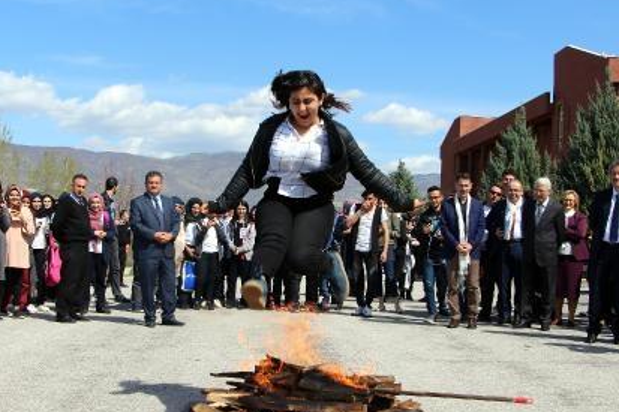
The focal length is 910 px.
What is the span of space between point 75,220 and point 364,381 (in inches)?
323

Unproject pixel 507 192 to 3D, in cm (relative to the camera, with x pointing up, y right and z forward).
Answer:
(21, 305, 1408)

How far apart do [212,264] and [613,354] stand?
8477 millimetres

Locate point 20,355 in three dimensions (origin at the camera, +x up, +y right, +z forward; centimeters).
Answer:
(-155, -299, 933)

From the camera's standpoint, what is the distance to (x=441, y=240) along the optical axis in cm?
1510

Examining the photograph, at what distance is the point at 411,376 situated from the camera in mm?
8341

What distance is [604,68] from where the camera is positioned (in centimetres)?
5288

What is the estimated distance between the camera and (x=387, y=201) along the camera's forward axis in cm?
688

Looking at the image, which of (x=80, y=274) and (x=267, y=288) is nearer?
(x=267, y=288)

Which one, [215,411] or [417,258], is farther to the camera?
[417,258]

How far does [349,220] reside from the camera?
596 inches

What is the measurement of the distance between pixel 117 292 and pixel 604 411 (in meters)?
13.3

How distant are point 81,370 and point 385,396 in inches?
131

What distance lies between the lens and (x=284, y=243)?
6.52m

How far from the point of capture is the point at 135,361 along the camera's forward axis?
914 cm

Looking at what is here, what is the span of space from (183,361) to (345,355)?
1.84 m

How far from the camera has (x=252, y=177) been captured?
685 cm

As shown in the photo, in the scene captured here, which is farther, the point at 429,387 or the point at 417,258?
the point at 417,258

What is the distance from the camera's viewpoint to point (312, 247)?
6544 millimetres

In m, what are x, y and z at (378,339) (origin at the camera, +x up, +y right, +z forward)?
(-1.72, 0.89, 11.71)

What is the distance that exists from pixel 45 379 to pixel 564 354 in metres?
5.77

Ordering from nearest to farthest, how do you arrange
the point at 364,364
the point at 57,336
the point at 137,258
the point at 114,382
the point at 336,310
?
the point at 114,382 → the point at 364,364 → the point at 57,336 → the point at 137,258 → the point at 336,310

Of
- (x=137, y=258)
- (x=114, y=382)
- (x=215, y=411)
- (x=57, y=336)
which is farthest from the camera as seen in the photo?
(x=137, y=258)
